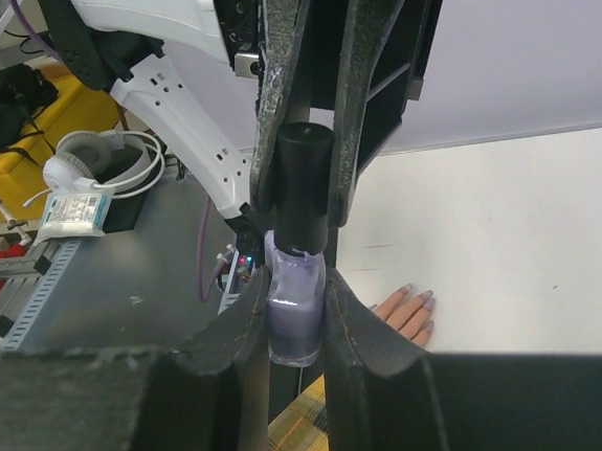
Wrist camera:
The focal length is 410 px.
[request] Tell me the distance from the camera to pixel (461, 65).
[reply] Roughly 68.1 centimeters.
[request] Tell me the distance from the camera to pixel (216, 290).
[reply] Roughly 61.6 centimeters.
[request] Tell me the distance from the camera to pixel (48, 20).
[reply] Roughly 36.2 centimeters.
[request] Tell me the distance from the camera to pixel (459, 117).
[reply] Roughly 75.3 centimeters.
[request] Tell me the distance from the camera to pixel (415, 155).
[reply] Roughly 71.3 centimeters.
[request] Tell me the distance from the camera to pixel (416, 193).
[reply] Roughly 65.0 centimeters.
[request] How far is pixel (592, 346) from me, looking through this camera?
[reply] The depth is 42.9 centimeters.
